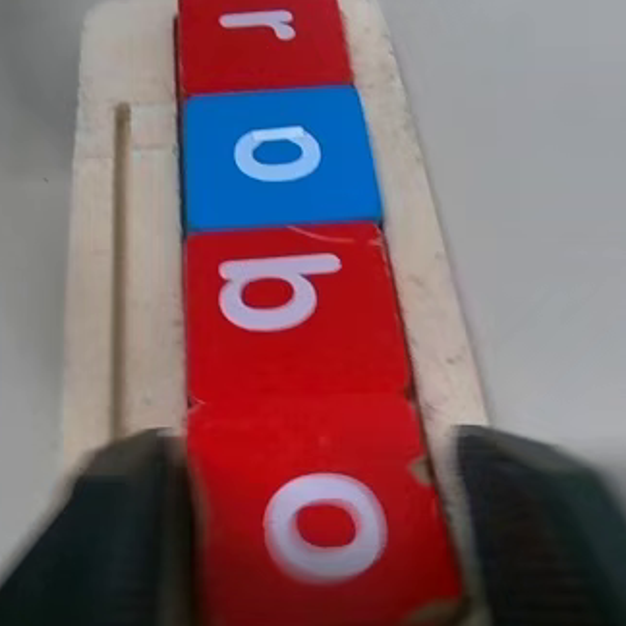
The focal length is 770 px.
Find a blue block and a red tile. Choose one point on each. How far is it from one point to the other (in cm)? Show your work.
Blue block: pixel (273, 157), depth ~ 12.7 cm
Red tile: pixel (246, 37), depth ~ 14.2 cm
Difference in the image plane ~ 2.7 cm
Depth difference = 14.2 - 12.7 = 1.5 cm
Total distance = sqrt(difference in the image plane**2 + depth difference**2) = sqrt(2.7**2 + 1.5**2) = 3.1 cm
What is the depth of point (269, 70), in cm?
13.7
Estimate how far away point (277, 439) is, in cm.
10.2
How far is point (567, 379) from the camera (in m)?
0.115
